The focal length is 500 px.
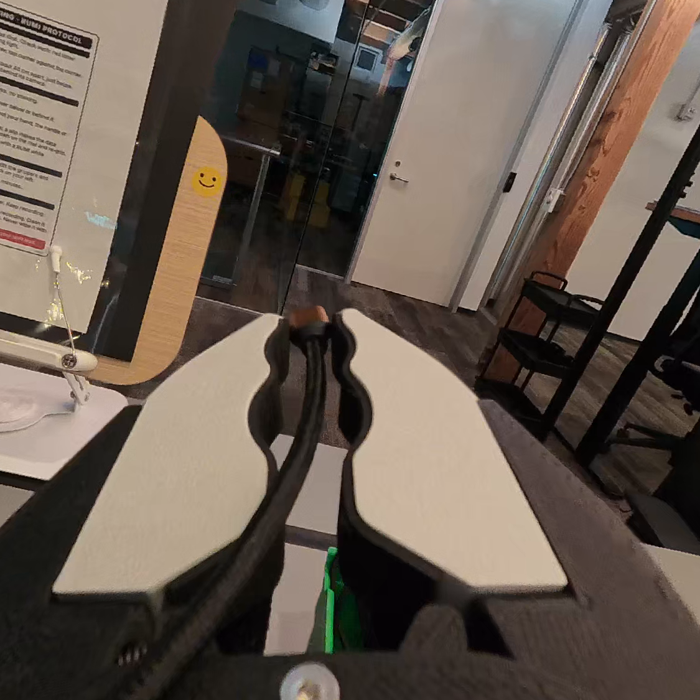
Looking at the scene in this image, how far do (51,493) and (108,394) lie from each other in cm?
56.4

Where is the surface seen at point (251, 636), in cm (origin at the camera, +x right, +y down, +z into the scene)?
(-7.7, 21.3, 36.9)

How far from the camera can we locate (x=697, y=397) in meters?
2.467

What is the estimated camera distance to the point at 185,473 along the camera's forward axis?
79mm

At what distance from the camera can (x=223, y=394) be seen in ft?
0.316

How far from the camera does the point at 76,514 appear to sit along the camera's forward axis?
71 mm

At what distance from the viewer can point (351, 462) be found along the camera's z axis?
0.271ft

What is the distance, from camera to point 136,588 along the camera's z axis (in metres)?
0.062

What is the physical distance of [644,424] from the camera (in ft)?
10.949

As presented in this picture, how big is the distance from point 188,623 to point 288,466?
36 mm

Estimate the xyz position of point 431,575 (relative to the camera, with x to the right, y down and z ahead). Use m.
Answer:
(0.010, 0.030, 0.067)

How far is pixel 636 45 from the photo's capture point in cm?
252.1

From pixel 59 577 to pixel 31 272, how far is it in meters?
0.399
